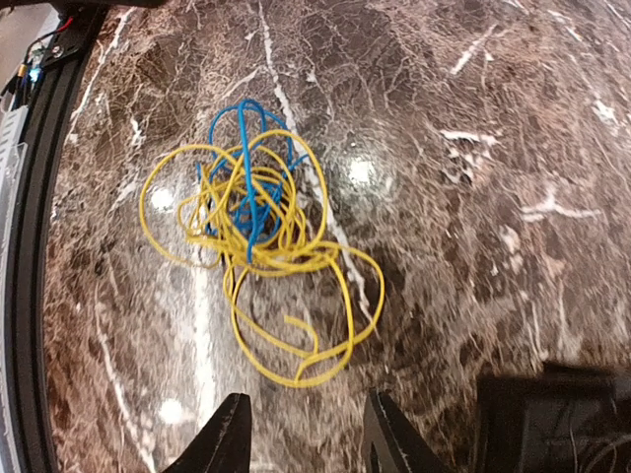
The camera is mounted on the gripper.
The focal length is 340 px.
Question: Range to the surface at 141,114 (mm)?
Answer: The surface at 141,114 lies at roughly 229 millimetres from the camera.

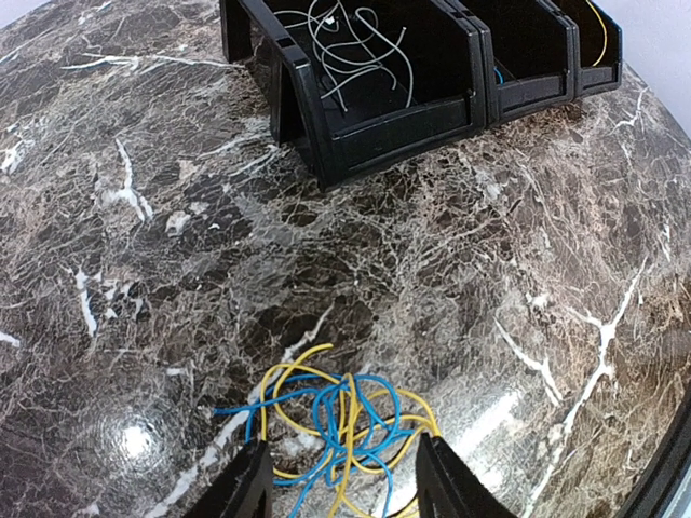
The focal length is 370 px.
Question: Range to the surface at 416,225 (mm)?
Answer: The surface at 416,225 lies at roughly 216 millimetres from the camera.

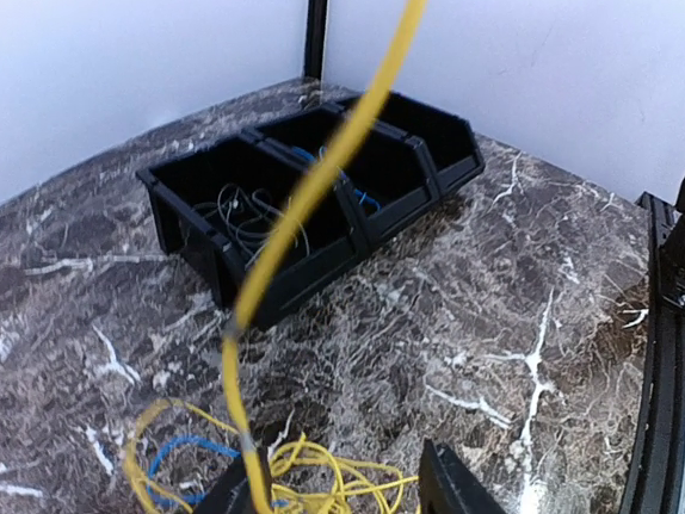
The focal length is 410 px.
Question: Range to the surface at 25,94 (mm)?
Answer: The surface at 25,94 lies at roughly 392 millimetres from the camera.

